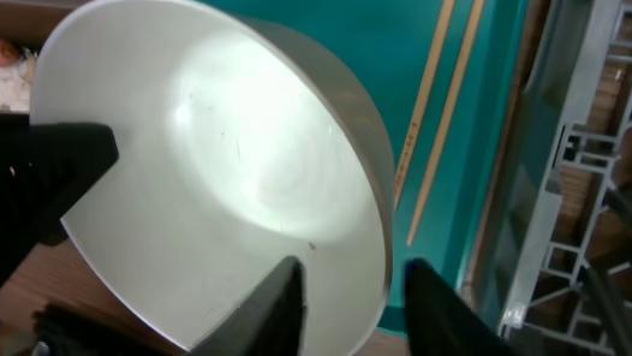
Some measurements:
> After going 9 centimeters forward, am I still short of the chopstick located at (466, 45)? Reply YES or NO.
YES
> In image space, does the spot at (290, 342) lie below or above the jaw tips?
Below
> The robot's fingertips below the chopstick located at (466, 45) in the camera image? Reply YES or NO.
YES
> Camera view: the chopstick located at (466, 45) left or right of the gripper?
Right
